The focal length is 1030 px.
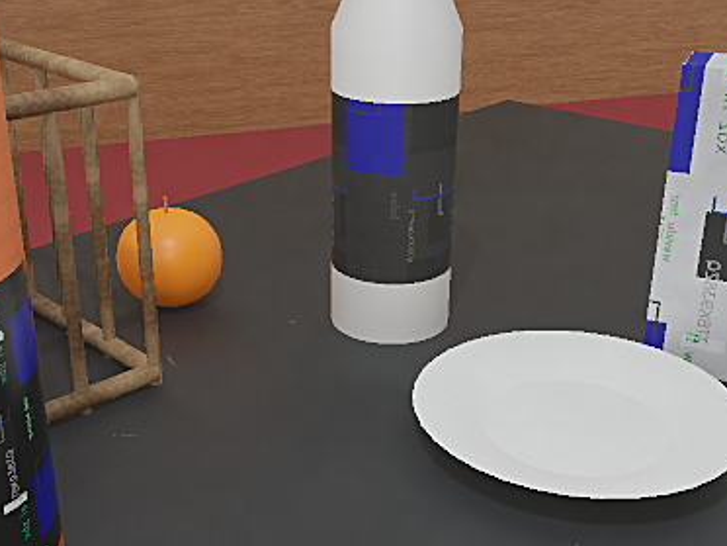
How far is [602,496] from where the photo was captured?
1.516 feet

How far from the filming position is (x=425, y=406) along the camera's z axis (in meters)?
0.54

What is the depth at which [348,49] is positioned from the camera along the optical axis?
0.58m

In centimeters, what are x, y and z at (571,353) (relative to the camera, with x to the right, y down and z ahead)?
(12.2, 4.7, 60.4)

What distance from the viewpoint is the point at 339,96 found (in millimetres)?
600

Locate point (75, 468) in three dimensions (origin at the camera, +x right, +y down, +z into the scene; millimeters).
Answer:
(-142, 96, 510)

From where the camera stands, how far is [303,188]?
919mm

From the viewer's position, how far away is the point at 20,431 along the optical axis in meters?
0.35

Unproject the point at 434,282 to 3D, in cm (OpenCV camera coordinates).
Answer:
(4.4, 0.6, 63.6)

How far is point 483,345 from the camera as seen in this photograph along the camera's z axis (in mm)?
603

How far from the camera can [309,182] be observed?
0.94 m

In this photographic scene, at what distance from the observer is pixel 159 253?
0.65m
